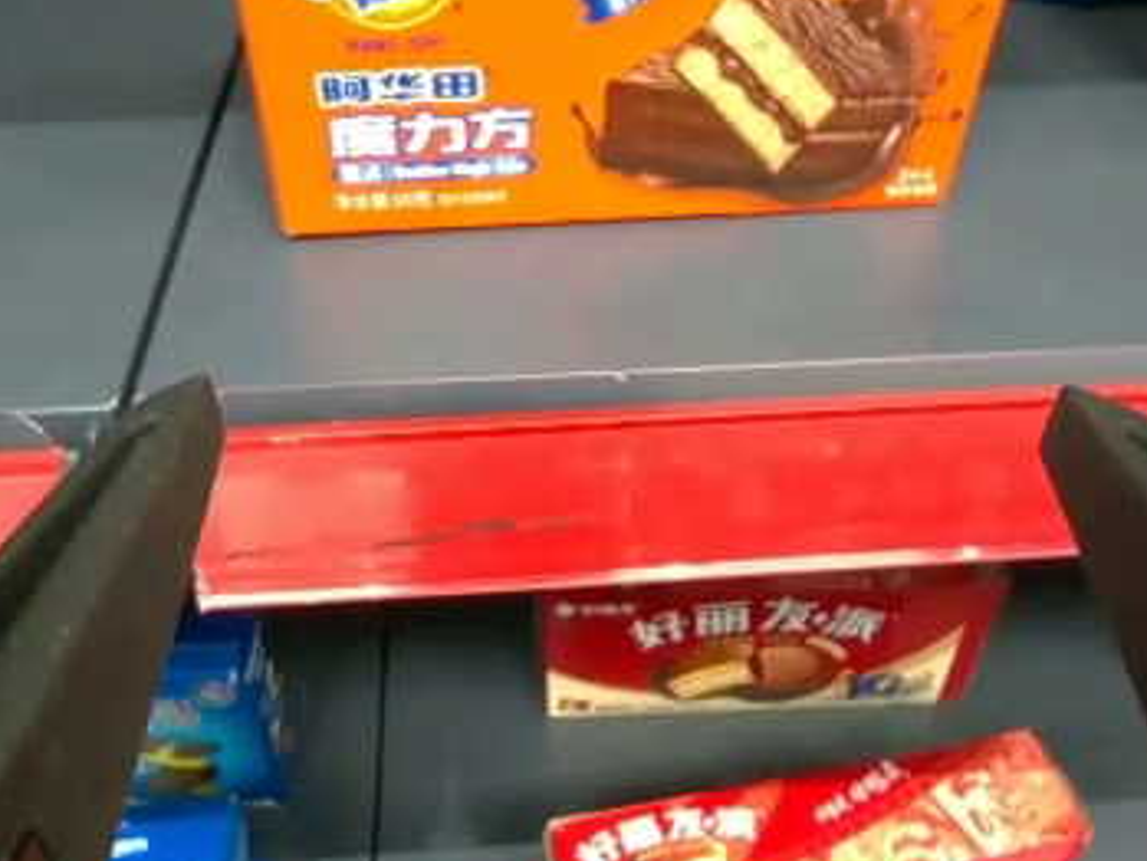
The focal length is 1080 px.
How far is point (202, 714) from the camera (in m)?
0.53
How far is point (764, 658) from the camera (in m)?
0.57
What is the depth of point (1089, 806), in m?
0.56
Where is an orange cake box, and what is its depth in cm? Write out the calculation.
Pixel: (593, 37)
Endpoints: (250, 49), (996, 26)
Apparent span = sqrt((996 - 250)^2 + (49 - 26)^2) = 746 px
Physical span: about 17.0 cm
Depth = focal length * physical span / apparent span = 1080 * 17.0 / 746 = 24.6 cm
